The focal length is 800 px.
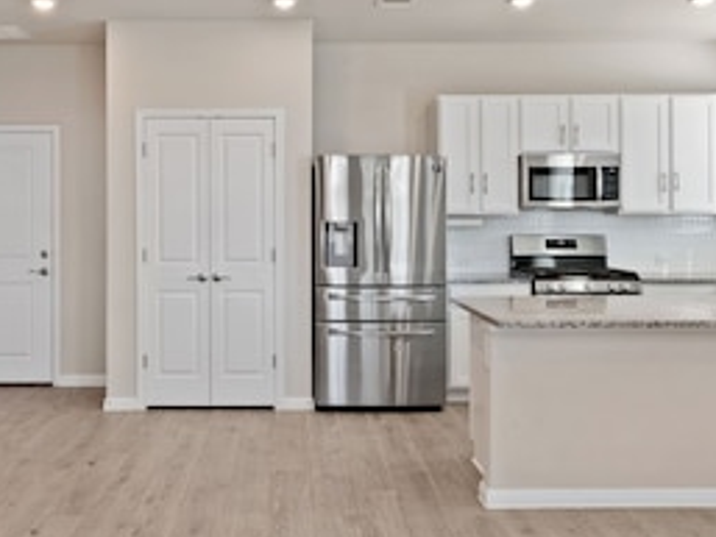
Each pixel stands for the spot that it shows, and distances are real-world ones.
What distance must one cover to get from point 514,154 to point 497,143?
0.48 feet

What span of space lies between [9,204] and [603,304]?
14.6ft

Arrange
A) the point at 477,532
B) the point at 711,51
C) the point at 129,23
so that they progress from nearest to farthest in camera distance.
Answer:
1. the point at 477,532
2. the point at 129,23
3. the point at 711,51

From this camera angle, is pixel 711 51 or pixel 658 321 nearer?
pixel 658 321

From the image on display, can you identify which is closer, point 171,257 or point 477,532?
point 477,532

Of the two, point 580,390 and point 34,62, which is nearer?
point 580,390

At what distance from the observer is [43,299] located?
20.1ft

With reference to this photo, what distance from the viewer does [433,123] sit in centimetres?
612

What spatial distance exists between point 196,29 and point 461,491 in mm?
3457

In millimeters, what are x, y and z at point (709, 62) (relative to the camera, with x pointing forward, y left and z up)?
(6360, -2682, 1603)

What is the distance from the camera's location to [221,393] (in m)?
5.50

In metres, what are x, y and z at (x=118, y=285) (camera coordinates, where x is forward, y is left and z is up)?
(5.43, 1.67, -0.11)

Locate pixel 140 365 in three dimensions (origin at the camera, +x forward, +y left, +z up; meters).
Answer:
(5.43, 1.50, -0.66)

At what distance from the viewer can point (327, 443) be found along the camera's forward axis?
4719 mm

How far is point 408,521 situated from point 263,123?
9.71ft

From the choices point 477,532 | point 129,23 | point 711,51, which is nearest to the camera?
point 477,532

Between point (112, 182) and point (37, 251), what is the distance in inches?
46.9

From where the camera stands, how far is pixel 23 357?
6.14m

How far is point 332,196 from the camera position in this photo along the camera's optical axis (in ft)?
17.8

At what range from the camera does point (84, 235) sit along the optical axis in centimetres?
613

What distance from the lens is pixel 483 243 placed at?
6301 millimetres

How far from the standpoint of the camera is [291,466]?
4279 millimetres

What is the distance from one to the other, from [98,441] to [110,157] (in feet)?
6.29
